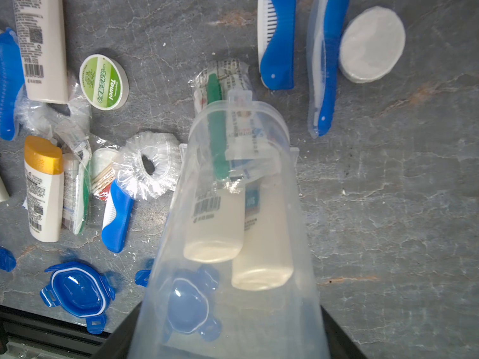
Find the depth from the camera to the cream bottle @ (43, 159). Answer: 202 millimeters.
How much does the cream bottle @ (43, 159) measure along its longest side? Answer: 119 millimeters.
